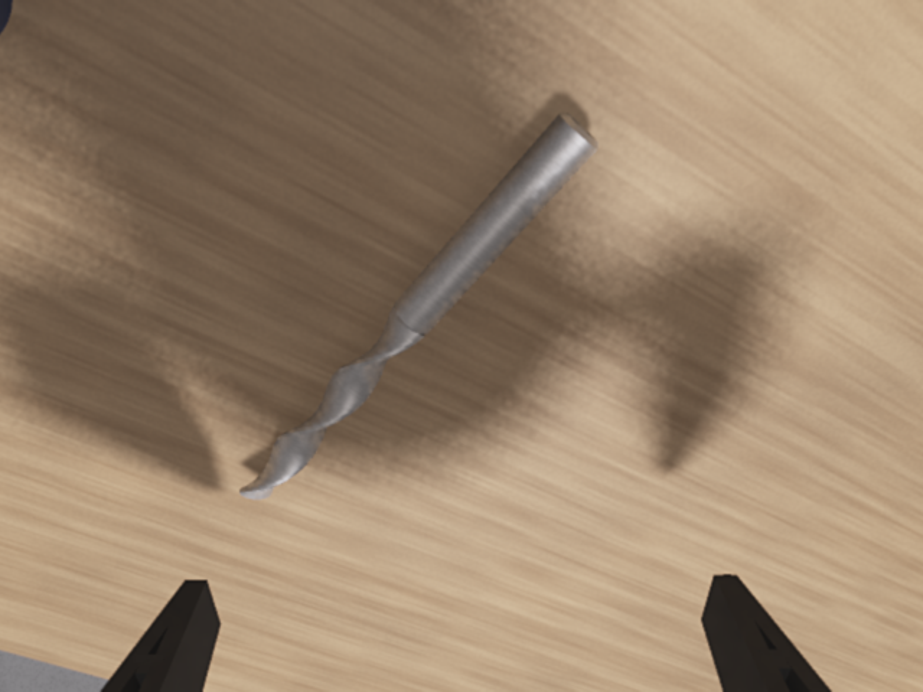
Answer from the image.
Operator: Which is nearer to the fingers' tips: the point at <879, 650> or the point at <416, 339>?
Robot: The point at <416, 339>
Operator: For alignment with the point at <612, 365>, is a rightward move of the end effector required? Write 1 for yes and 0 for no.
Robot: 1
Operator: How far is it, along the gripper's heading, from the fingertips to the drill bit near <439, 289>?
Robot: 0.8in
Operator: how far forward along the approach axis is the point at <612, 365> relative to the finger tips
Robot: 1.2in
